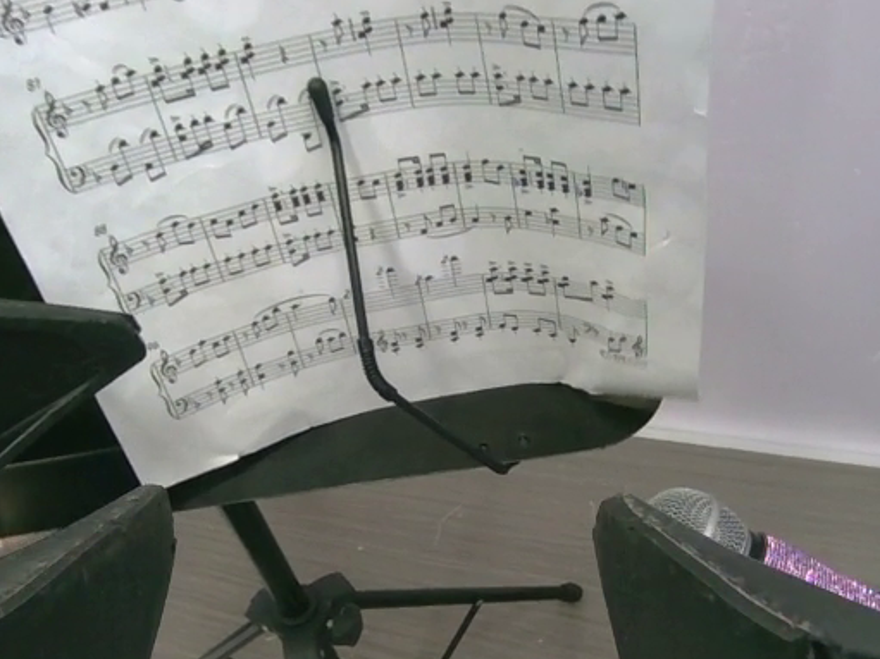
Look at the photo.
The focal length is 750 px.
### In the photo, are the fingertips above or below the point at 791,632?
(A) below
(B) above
B

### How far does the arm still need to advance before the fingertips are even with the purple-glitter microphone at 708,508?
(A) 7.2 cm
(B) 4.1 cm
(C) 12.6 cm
C

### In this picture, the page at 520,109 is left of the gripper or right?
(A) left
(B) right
B

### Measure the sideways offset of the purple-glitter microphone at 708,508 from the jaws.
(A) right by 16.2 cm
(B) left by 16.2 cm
A

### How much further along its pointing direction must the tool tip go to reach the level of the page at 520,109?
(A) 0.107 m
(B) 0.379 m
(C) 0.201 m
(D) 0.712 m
A

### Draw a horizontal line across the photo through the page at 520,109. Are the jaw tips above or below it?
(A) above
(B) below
B

